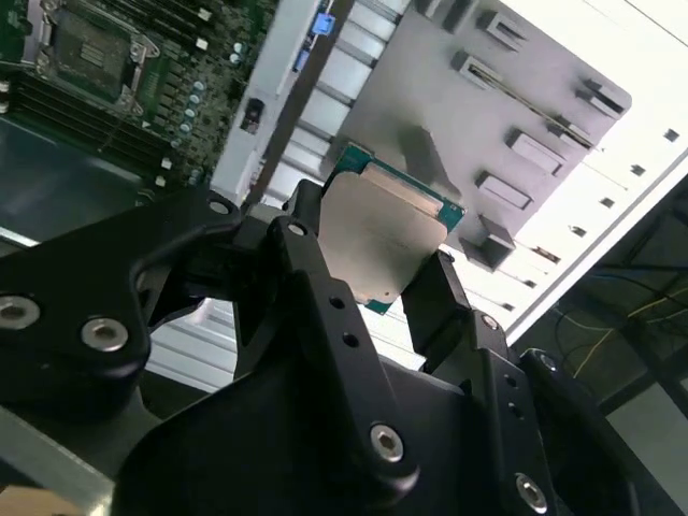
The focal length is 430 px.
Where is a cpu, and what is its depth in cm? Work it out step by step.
Pixel: (378, 226)
Opposite edges: (320, 202), (423, 261)
Size in pixels = √((423 − 320)² + (261 − 202)²) = 119 px
Actual size ≈ 4.1 cm
Depth = focal length × actual size / size in pixels = 430 × 4.1 / 119 = 14.8 cm
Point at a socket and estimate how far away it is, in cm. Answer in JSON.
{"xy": [91, 48], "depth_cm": 35.9}
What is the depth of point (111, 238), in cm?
7.8
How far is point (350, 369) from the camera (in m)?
0.070
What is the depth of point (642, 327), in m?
1.547
